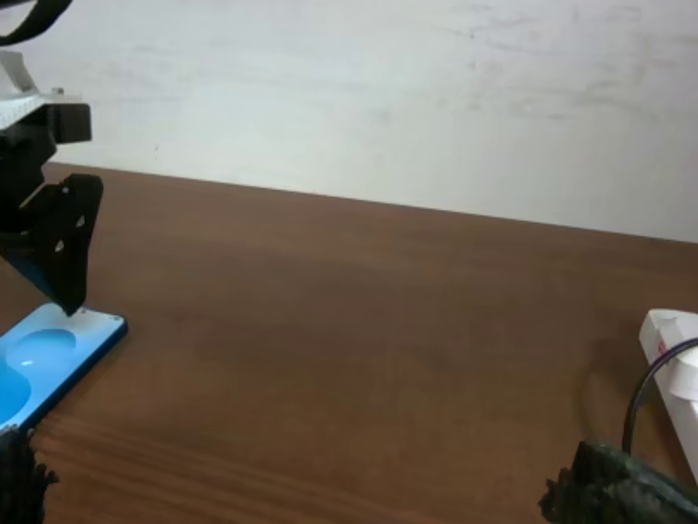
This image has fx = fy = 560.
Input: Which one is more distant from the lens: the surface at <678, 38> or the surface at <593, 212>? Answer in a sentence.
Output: Of the surface at <678, 38> and the surface at <593, 212>, the one farther from the camera is the surface at <593, 212>.
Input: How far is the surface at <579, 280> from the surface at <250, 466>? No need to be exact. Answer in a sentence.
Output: The segment joining the surface at <579, 280> and the surface at <250, 466> has a length of 14 inches.
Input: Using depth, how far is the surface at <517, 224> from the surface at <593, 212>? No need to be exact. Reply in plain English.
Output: Straight-line distance, the surface at <517, 224> to the surface at <593, 212>: 3 inches.
